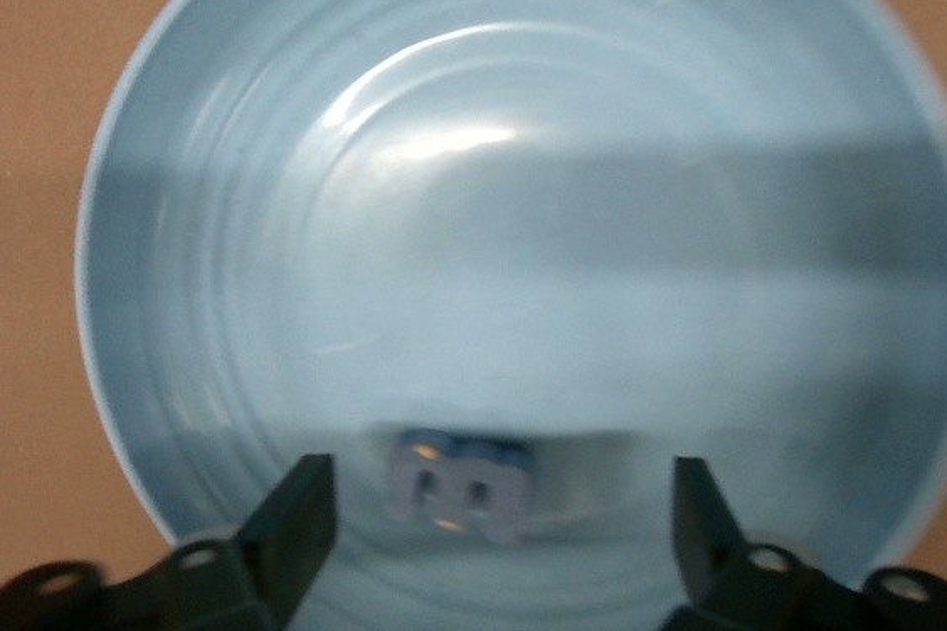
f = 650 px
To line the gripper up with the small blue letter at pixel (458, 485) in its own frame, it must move 0.3 cm up.
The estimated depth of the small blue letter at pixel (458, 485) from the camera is 16.6 cm.
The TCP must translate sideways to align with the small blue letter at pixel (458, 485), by 1.1 cm left.
